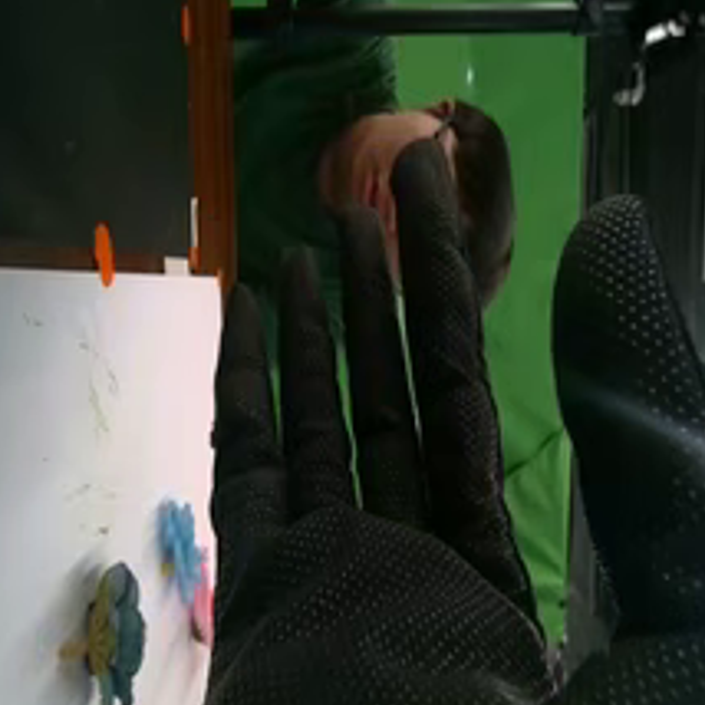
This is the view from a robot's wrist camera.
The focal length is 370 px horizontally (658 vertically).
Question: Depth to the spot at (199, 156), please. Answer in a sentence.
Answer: The z-distance from the camera to the spot at (199, 156) is 34.8 centimetres.

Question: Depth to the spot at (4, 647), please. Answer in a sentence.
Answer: The z-distance from the camera to the spot at (4, 647) is 15.4 centimetres.

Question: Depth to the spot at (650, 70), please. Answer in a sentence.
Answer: The z-distance from the camera to the spot at (650, 70) is 207.8 centimetres.

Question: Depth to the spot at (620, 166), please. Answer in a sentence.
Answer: The z-distance from the camera to the spot at (620, 166) is 227.5 centimetres.

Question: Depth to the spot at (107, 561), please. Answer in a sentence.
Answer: The z-distance from the camera to the spot at (107, 561) is 21.5 centimetres.

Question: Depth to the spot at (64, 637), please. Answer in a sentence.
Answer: The z-distance from the camera to the spot at (64, 637) is 18.4 centimetres.

